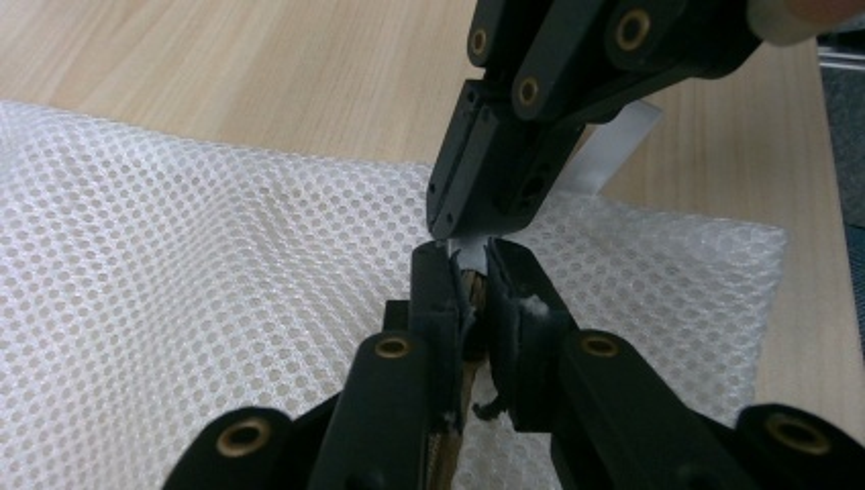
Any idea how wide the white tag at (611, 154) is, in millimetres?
11 mm
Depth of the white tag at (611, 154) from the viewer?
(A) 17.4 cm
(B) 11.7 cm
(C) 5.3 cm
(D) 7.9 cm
B
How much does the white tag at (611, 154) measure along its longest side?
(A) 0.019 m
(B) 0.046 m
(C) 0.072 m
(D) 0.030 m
D
